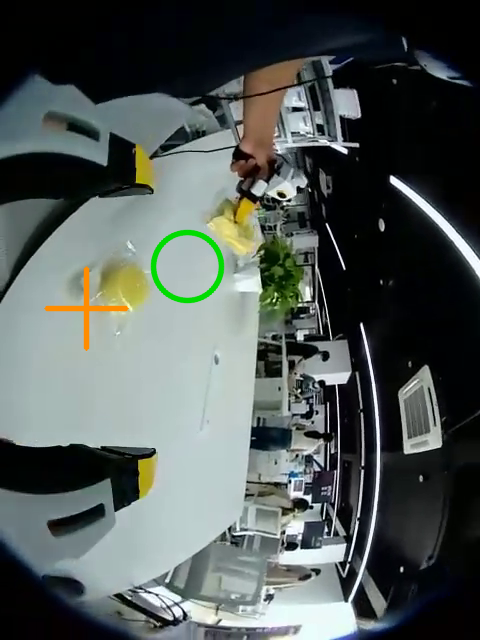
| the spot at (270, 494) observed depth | 73.7 inches |
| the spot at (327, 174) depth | 172.1 inches |
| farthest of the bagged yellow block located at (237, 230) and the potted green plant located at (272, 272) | The potted green plant |
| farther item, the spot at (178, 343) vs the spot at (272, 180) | The spot at (178, 343) |
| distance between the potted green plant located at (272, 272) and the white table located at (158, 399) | 27.8 inches |
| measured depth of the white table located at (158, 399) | 15.4 inches |
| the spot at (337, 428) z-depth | 201.4 inches |
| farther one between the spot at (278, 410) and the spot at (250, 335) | The spot at (278, 410) |
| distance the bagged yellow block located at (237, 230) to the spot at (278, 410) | 130.3 inches |
